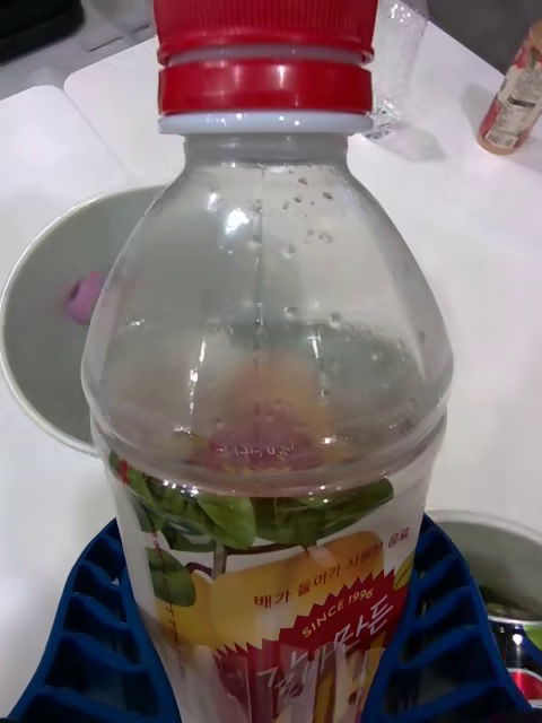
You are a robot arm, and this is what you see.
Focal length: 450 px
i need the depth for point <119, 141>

65.6 centimetres

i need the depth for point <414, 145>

65.8 centimetres

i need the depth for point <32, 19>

196.4 centimetres

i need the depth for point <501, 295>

55.5 centimetres

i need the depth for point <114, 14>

212.4 centimetres

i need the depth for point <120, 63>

72.8 centimetres

